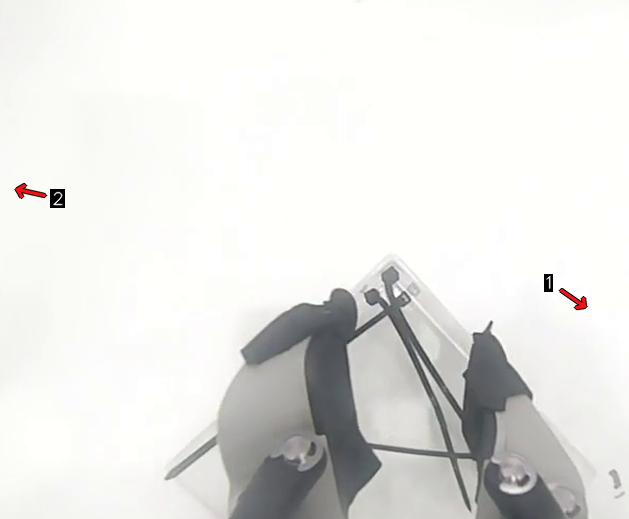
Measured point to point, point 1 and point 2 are 21.7 cm apart.
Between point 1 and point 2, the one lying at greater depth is point 2.
